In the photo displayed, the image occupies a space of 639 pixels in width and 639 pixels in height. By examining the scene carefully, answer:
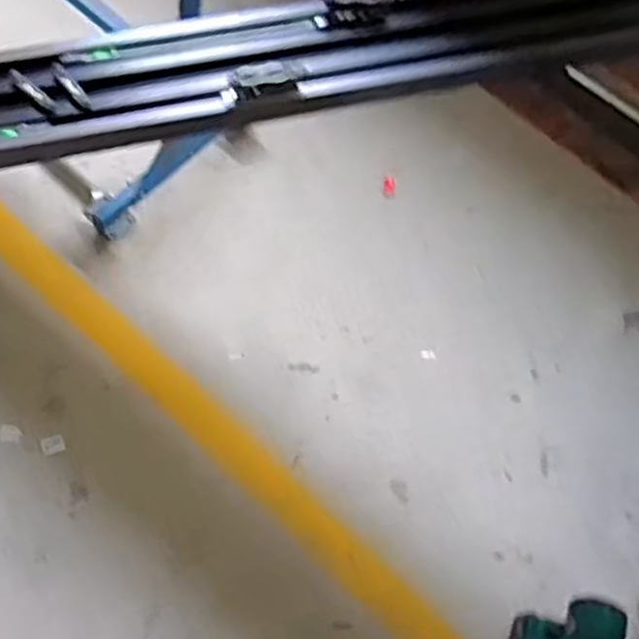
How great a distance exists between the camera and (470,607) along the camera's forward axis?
1.557 meters

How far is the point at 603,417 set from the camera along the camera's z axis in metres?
1.782

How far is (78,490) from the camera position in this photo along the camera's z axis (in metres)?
1.434

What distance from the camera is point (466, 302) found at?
1.880 meters

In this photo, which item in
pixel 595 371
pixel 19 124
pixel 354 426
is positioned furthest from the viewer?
pixel 595 371

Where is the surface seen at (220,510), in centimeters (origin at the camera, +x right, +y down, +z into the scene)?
(-22.4, 43.9, 154.9)

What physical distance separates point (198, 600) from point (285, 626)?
0.797 ft

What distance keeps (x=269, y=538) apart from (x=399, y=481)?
33.3 centimetres

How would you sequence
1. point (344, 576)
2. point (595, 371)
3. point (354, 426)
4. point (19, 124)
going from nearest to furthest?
point (19, 124) → point (344, 576) → point (354, 426) → point (595, 371)

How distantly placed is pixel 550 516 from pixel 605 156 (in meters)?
0.931

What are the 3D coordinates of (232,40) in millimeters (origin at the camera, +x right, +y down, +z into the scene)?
(-112, -331, 903)

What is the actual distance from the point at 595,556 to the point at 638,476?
0.222 metres

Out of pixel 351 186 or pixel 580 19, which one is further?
pixel 351 186

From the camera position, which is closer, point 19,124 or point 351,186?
point 19,124

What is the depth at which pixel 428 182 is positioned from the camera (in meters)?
2.031

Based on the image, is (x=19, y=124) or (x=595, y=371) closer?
(x=19, y=124)

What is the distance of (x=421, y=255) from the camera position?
1926 mm

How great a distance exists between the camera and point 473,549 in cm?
160.7

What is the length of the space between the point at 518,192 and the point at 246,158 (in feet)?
2.370

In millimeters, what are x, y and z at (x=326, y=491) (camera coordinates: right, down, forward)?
(14, 416, 1670)

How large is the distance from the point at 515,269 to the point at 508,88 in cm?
95.9

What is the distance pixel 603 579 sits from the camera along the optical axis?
1.608 meters

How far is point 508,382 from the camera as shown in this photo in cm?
178.8
